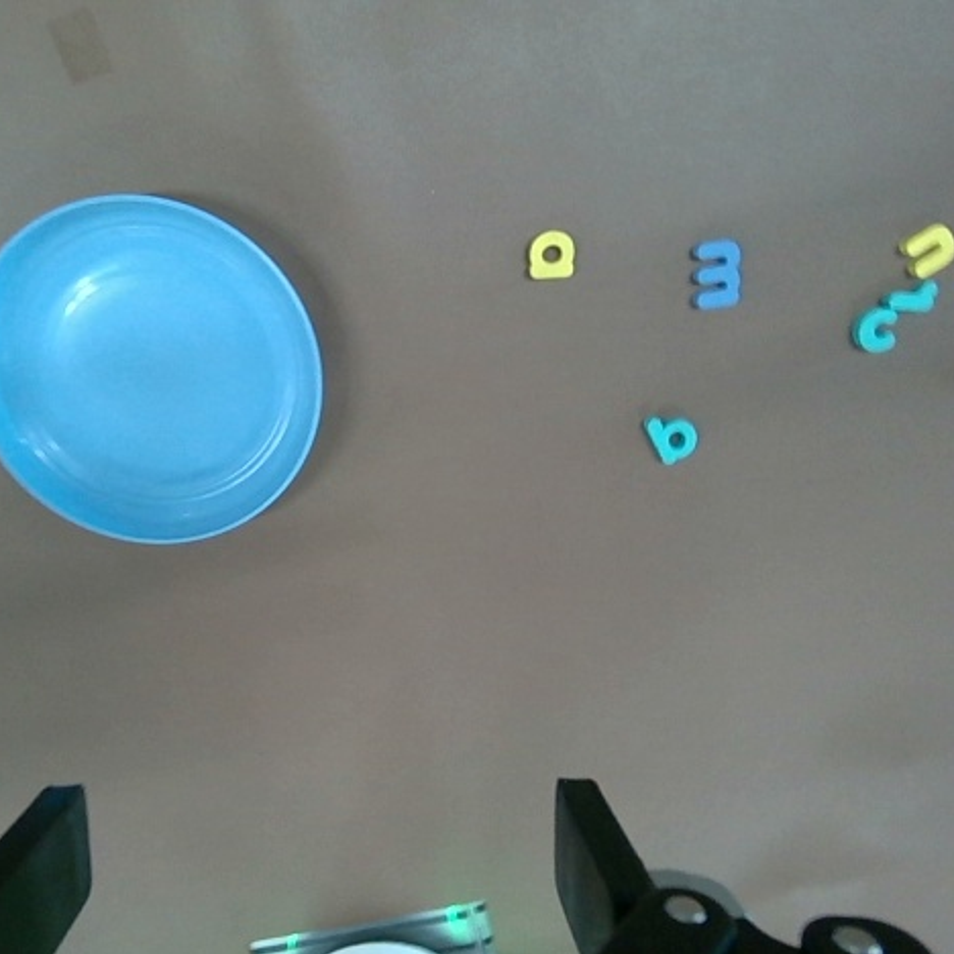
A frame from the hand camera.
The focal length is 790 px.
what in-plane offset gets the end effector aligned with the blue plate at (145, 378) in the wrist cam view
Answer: 0.124 m to the left and 0.106 m up to line up with the blue plate at (145, 378).
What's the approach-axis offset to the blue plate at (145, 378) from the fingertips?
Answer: Roughly 0.305 m ahead of the tips.
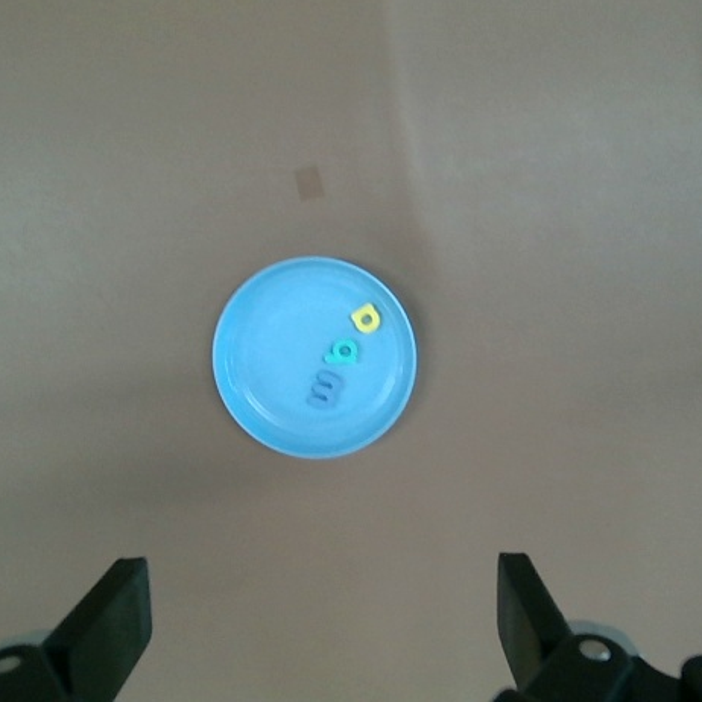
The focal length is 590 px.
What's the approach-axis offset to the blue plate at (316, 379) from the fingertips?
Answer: Roughly 0.432 m ahead of the tips.
